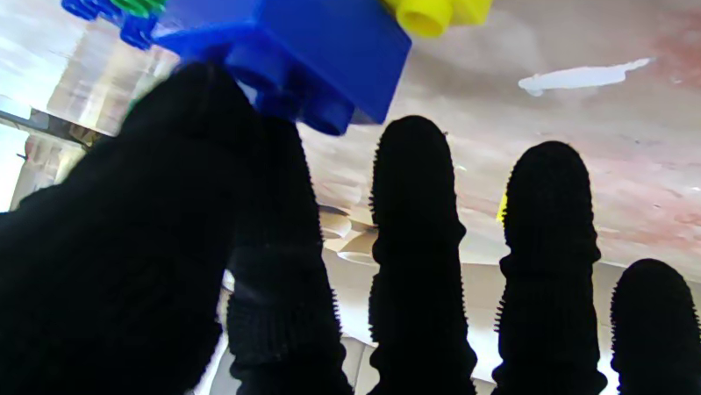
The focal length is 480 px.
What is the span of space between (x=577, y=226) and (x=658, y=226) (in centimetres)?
19.7

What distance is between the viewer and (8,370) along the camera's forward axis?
0.048 metres

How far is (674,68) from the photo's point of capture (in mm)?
114

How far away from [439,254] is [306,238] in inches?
1.34

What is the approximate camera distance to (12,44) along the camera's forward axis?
1.096 feet

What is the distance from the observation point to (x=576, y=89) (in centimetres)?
14.1

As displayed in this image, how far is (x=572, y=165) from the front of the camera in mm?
107

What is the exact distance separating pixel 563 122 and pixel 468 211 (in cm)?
22.4

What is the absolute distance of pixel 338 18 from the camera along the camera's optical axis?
0.092 m

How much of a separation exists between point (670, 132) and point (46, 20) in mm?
280

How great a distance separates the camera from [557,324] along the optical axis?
0.104 meters

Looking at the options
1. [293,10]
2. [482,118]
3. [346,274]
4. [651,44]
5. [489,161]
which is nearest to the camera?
[293,10]

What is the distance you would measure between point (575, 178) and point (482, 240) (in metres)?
0.404

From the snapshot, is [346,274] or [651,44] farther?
[346,274]

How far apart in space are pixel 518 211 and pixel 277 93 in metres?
0.060

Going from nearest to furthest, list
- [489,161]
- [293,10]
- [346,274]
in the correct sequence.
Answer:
[293,10], [489,161], [346,274]

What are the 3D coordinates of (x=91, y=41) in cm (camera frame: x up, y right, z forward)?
(7.7, -12.9, 26.7)

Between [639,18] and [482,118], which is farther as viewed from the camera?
[482,118]

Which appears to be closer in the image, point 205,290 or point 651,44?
point 205,290

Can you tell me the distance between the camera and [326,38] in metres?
0.091

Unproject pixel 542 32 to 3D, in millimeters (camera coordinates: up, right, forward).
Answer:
(41, 49, 120)

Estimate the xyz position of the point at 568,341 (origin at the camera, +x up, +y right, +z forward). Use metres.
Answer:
(-0.033, 0.050, 0.103)

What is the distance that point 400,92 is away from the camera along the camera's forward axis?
0.628 ft
